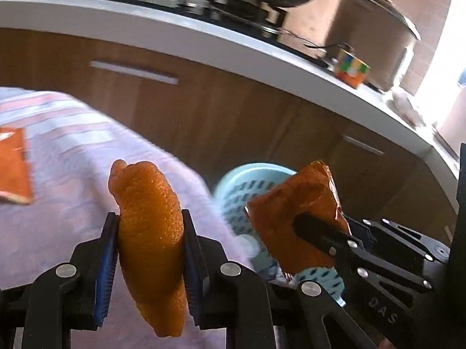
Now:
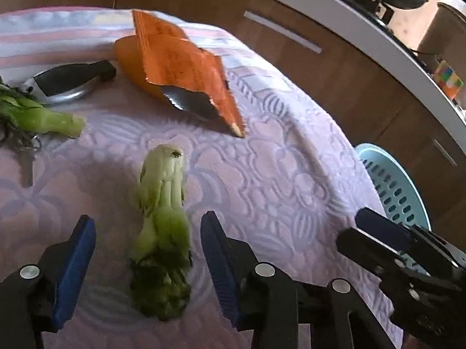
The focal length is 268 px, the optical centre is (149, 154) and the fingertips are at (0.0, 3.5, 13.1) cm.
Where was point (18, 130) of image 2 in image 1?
out of view
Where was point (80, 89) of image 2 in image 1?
out of view
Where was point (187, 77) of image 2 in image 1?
out of view
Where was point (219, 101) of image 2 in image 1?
out of view
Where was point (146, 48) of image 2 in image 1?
out of view
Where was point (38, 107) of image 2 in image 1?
out of view
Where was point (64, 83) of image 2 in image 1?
out of view
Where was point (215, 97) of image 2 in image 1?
out of view
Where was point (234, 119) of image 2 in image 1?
[22, 189]
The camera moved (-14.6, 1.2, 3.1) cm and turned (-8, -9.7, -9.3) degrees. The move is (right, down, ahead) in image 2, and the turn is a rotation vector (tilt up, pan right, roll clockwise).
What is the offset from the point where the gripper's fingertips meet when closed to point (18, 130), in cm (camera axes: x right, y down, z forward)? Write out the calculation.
Same point in image 1: out of view, so can't triangulate
Depth ≈ 14.6 cm
Right of the camera ≈ -7.8 cm
Down from the camera ≈ -1.4 cm
From the fingertips = (right, down, depth) - fingertips = (-7.8, -1.4, 14.6) - (0.0, 3.5, 13.1) = (-7.8, -4.9, 1.5) cm
Would the fingertips close on that exact spot? no
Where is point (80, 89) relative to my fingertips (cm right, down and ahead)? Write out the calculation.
Same point in image 1: out of view, so can't triangulate
Depth ≈ 18.4 cm
Right of the camera ≈ -5.0 cm
Down from the camera ≈ -4.6 cm
From the fingertips = (right, down, depth) - fingertips = (-5.0, -4.6, 18.4) - (0.0, 3.5, 13.1) = (-5.0, -8.1, 5.3) cm
Would the fingertips close on that exact spot? no
